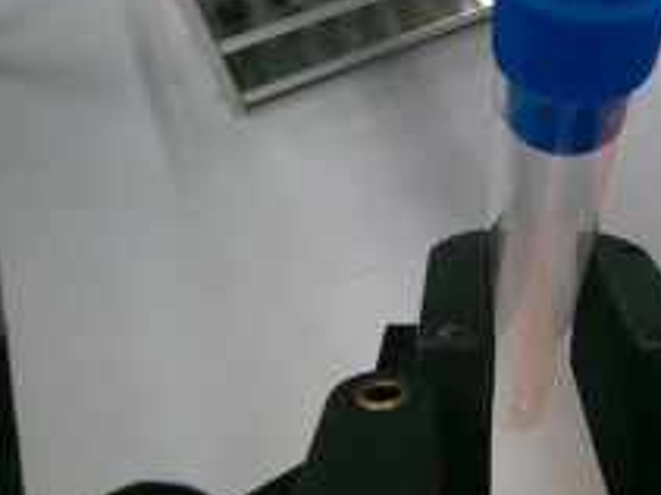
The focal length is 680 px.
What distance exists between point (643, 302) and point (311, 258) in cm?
20.3

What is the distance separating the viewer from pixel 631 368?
0.07 metres

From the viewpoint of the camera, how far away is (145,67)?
0.34 meters

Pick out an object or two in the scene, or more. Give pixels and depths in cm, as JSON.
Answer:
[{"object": "tube", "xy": [562, 173], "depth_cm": 6.5}]

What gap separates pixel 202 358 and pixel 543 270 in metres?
0.20

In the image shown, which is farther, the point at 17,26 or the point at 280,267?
the point at 17,26

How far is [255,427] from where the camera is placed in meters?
0.24

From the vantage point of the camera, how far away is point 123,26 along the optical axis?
0.36 meters

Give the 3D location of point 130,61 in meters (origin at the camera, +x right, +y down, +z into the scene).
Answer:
(-0.094, -0.090, 0.348)

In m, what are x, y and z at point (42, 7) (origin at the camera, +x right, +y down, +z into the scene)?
(-0.144, -0.123, 0.378)

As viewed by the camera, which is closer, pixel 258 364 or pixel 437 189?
pixel 258 364

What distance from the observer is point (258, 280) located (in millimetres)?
272

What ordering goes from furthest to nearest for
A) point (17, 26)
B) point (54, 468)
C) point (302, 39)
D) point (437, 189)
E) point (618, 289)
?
1. point (17, 26)
2. point (302, 39)
3. point (437, 189)
4. point (54, 468)
5. point (618, 289)

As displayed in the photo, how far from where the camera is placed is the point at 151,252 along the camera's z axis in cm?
28.9

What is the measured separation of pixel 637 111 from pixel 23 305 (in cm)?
26.0

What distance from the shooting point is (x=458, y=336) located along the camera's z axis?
0.242 ft

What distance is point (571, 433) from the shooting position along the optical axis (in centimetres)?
21.6

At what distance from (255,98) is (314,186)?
5.2 cm
